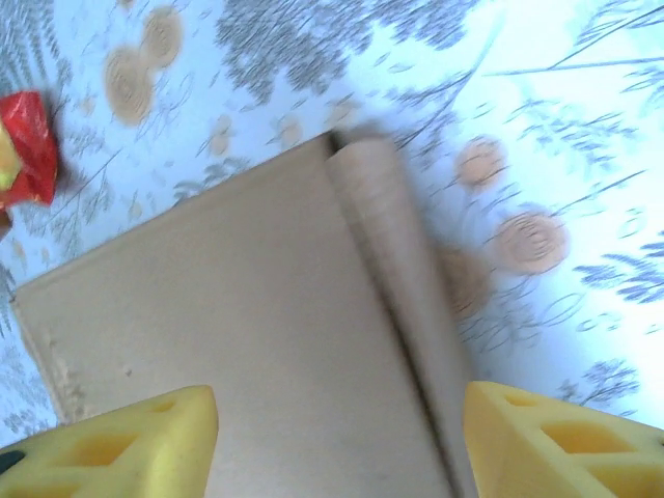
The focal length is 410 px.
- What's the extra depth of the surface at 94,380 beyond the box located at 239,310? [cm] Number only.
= 7.5
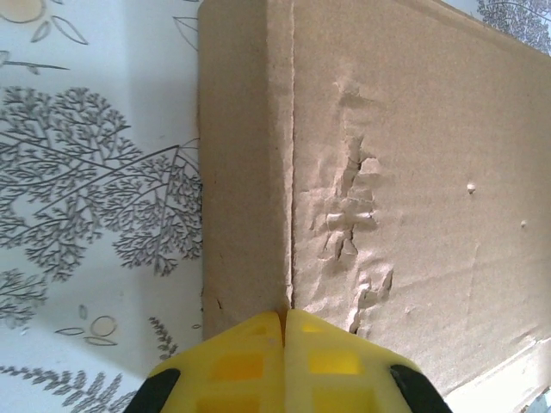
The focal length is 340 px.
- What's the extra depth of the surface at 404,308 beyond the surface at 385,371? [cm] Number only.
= 6.4
